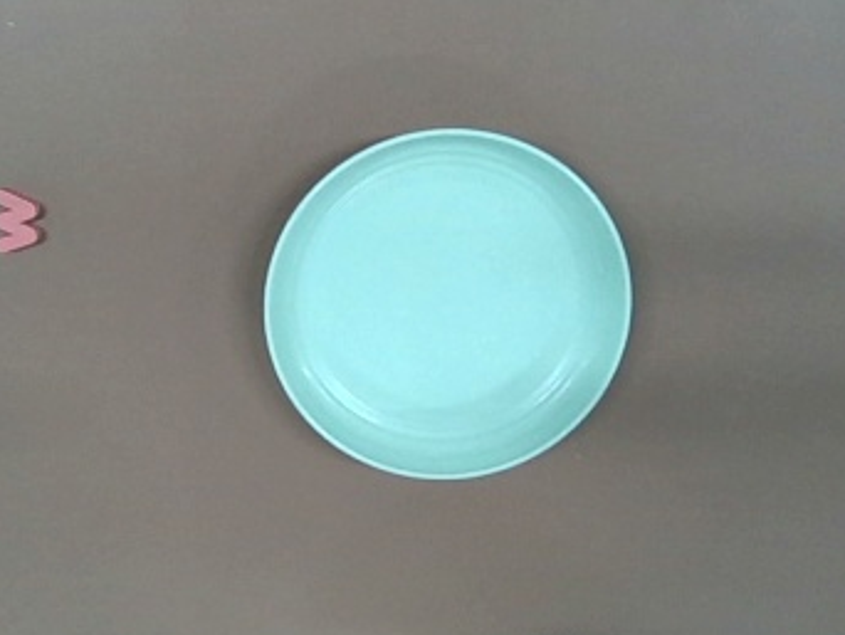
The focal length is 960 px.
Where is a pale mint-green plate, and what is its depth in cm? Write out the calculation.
Location: (448, 287)
Edge pixels: (265, 303), (628, 303)
Apparent size = 628 − 265 = 363 px
Real size ≈ 19.6 cm
Distance = focal length × real size / apparent size = 960 × 19.6 / 363 = 51.8 cm
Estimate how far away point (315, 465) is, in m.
0.575
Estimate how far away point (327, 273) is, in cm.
53.1
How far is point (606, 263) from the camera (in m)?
0.514
